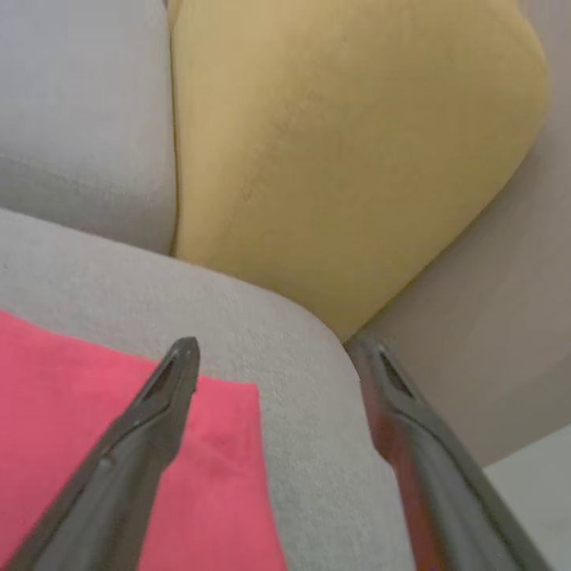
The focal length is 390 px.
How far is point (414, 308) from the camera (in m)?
0.562
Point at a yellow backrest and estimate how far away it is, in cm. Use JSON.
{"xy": [335, 142], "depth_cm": 36.8}
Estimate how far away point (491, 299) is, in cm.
48.1
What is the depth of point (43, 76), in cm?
45.1
